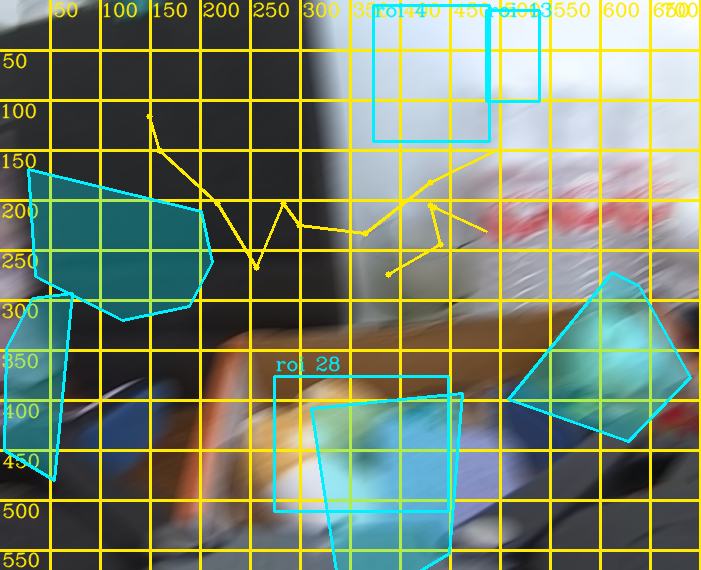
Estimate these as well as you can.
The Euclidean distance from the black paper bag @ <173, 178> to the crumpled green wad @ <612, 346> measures 13 inches.
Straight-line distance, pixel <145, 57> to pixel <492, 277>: 13 inches.
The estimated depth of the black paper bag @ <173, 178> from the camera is 14 inches.
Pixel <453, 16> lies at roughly 15 inches from the camera.
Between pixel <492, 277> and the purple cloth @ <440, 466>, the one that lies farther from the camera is pixel <492, 277>.
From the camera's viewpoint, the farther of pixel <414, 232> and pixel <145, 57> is pixel <414, 232>.
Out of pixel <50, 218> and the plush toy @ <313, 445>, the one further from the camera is pixel <50, 218>.
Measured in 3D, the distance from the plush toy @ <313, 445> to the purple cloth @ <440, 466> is 3 inches.
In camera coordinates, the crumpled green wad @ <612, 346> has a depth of 13 inches.
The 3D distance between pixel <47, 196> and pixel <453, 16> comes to 14 inches.
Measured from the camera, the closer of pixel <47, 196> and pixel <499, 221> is pixel <47, 196>.
